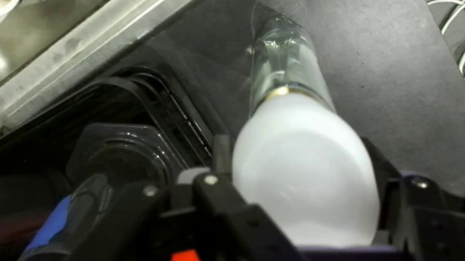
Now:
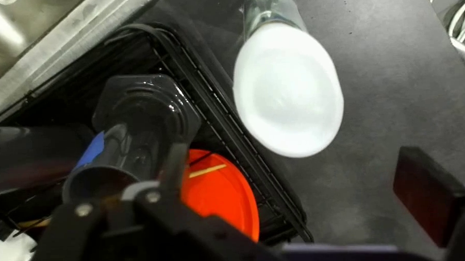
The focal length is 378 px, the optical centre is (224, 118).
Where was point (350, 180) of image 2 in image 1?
hidden
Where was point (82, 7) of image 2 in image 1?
[65, 41]
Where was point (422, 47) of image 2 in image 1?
[442, 106]
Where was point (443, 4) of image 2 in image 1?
[454, 38]
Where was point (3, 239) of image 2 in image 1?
out of view
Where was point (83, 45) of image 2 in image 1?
[64, 81]
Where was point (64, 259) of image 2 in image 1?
on the gripper
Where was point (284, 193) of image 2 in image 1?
hidden
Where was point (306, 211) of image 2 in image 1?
out of view
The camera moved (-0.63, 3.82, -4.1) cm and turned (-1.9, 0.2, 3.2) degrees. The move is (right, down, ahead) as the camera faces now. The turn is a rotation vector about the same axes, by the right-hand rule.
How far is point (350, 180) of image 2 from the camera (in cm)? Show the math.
Same point in image 1: hidden, so can't triangulate
Estimated depth ≈ 44.1 cm
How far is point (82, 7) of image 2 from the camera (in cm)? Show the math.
Same point in image 1: (65, 41)
Lens distortion: small
Without the rotation = (65, 41) rotated by (1.9, -0.2, -3.2) degrees = (58, 37)
Shift in y = 37 - 7 = 30 px
Pixels from centre = 37 - 118 = -81 px
Depth = (focal length × move down - pixels from centre × move ahead) / shift = (378 × 3.82 - (-81) × (-4.1)) / 30 = (1443.96 - 332.1) / 30 = 1111.86 / 30 = 37.1 cm
